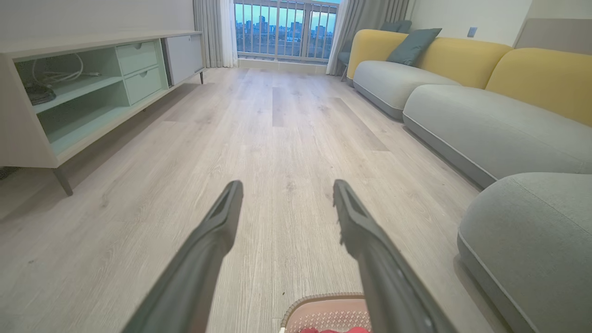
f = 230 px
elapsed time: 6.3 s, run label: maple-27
[request] How far apart are the seat at <527, 231> and the pale green media cabinet at <79, 92> in real space, point to point? Answer in metres. Digits only.
[reply] 1.43
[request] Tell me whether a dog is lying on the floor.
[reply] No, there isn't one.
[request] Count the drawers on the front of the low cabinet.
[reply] Two drawers.
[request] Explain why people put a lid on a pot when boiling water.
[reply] A lid traps heat, so the water boils faster.
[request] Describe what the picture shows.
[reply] A living room with a wood-look floor, a low cabinet on the left, a grey and yellow sofa on the right, and a railing with city buildings beyond it at the far end, seen past two gripper fingers.
[request] If I'm looking through this camera, how far away is the spot at pixel <447, 120>? Answer in metres. Digits only.
[reply] 1.30
[request] Of the pale green media cabinet at <79, 92> and the spot at pixel <223, 126>, which has the smaller depth?
[reply] pale green media cabinet at <79, 92>
[request] Which one is closer to the lens, the spot at pixel <449, 59> or the seat at <527, 231>, in this image?
[reply] seat at <527, 231>
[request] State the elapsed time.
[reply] 6.3 s
